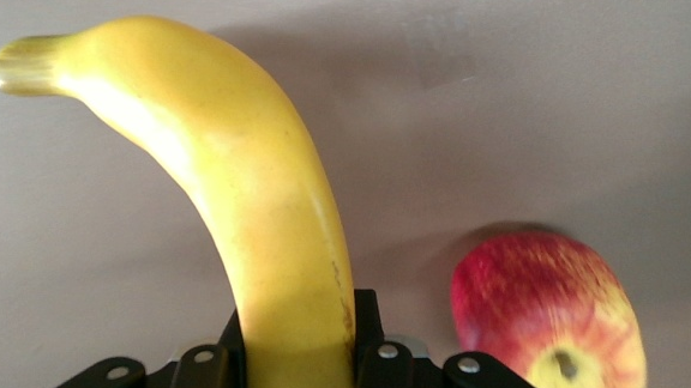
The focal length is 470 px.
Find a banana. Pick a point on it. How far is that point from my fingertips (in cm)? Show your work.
Where the fingertips would meet: pixel (309, 317), depth ≈ 16.4 cm
Banana: pixel (170, 85), depth ≈ 11.0 cm
Ahead = object depth − fingertip depth = 11.0 − 16.4 = -5.4 cm
Right of the fingertips ≈ -2.9 cm
Down from the fingertips ≈ -7.6 cm
Total distance = √(ahead² + right² + down²) = √((-5.4)² + (-2.9)² + (-7.6)²) = 9.8 cm
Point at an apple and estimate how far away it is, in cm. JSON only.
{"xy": [541, 304], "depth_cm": 15.8}
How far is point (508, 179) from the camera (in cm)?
20.1
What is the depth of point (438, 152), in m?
0.199
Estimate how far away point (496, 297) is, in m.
0.167
